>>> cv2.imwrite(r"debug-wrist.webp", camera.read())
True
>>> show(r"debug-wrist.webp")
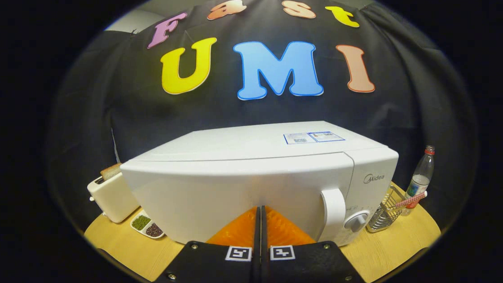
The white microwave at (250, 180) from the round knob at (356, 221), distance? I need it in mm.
153 millimeters

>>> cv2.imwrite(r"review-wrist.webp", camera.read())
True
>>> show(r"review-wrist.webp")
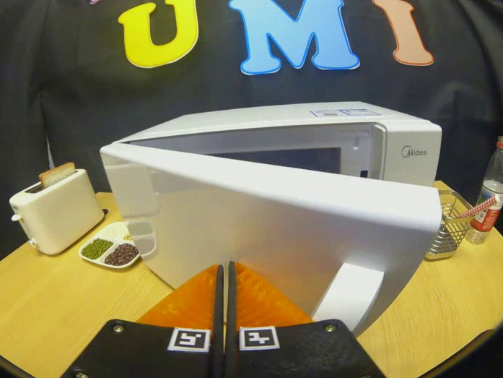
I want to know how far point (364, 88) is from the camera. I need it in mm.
556 millimeters

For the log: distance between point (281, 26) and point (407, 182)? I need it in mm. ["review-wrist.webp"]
602 millimeters

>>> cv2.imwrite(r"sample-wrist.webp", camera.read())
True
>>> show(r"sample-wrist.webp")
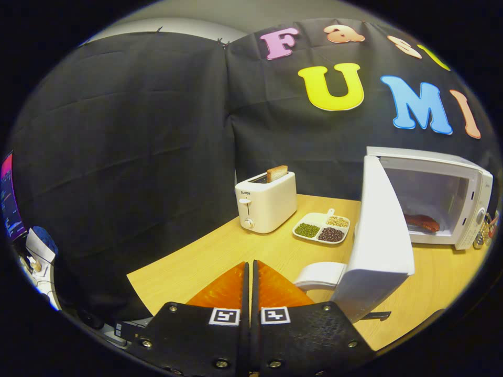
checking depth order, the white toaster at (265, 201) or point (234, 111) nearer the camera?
the white toaster at (265, 201)

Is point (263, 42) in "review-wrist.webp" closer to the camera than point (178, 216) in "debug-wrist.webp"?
no

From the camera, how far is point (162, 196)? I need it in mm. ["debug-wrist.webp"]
151 millimeters

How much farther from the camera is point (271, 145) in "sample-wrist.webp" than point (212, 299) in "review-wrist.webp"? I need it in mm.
774 millimeters

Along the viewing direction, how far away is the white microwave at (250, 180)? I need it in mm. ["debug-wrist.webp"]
123 millimeters

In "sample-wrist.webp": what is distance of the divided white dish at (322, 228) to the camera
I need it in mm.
469 millimeters

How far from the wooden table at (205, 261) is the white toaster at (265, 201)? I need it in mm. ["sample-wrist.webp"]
250 millimeters

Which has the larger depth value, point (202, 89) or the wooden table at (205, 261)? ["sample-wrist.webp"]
point (202, 89)

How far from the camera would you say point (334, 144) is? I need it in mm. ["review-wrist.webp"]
214 millimeters

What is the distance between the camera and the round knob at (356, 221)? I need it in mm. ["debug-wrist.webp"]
123 millimeters

